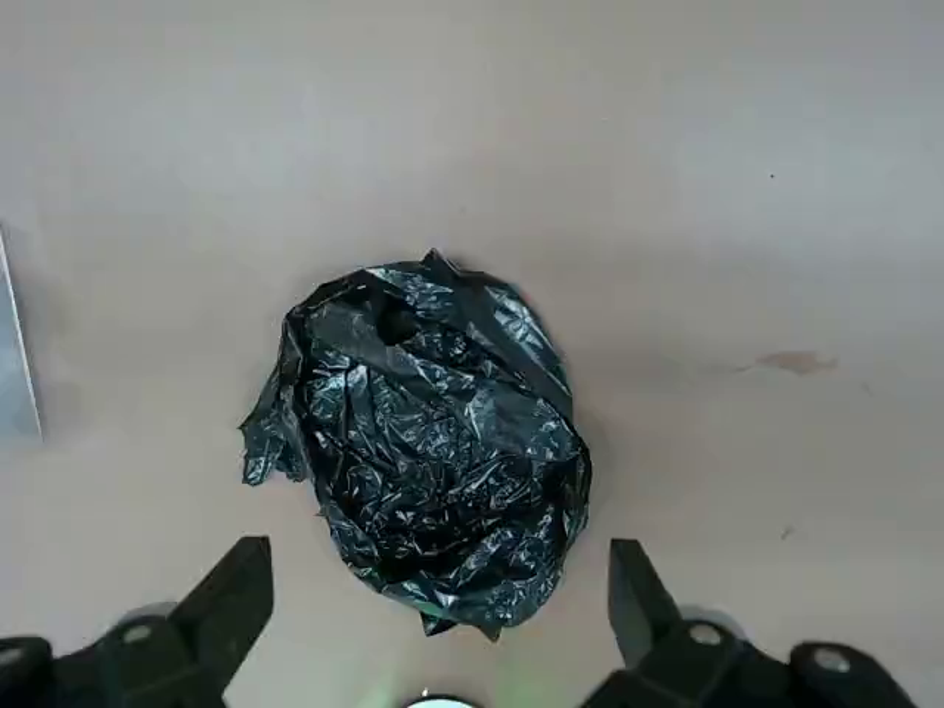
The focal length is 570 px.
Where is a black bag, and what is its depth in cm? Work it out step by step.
Location: (418, 419)
Opposite edges: (290, 310), (570, 546)
Size in pixels = √((570 - 290)² + (546 - 310)²) = 366 px
True size ≈ 37.2 cm
Distance = focal length × true size / size in pixels = 570 × 37.2 / 366 = 57.9 cm
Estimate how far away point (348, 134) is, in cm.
53.4
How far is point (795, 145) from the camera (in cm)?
53.9
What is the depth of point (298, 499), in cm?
63.8
